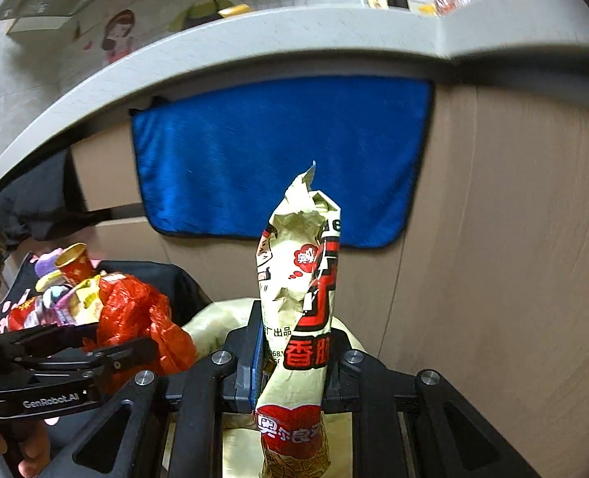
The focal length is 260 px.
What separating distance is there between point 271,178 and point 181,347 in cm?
20.6

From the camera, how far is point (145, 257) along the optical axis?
379 millimetres

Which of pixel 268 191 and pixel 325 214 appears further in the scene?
pixel 268 191

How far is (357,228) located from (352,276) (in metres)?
0.080

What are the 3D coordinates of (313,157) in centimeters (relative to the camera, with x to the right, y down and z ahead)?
(2.1, -9.1, 27.3)

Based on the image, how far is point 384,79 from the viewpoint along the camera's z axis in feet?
0.726

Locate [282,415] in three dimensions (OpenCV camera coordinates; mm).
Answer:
(-3, 53, 64)

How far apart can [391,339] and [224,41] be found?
0.511 meters

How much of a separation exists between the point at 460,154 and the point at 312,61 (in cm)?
18.9

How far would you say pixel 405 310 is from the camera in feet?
1.262

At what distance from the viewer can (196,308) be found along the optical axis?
1.246 ft

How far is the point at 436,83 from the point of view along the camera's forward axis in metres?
0.215

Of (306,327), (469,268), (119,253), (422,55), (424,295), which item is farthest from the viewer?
(119,253)

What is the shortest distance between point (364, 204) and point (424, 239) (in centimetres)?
10.3

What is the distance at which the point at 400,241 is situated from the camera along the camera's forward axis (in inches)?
12.69

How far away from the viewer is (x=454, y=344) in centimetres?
24.9

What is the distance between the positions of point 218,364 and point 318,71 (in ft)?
0.900

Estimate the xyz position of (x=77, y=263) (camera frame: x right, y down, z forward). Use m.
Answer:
(-0.344, 0.037, 0.295)

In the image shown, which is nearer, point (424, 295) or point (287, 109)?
point (287, 109)

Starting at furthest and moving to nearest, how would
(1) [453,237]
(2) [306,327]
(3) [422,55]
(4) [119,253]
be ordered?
(4) [119,253], (1) [453,237], (3) [422,55], (2) [306,327]

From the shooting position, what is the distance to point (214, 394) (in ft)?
0.199

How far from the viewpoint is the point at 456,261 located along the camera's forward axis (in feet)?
0.852

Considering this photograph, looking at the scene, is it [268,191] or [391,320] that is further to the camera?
[391,320]
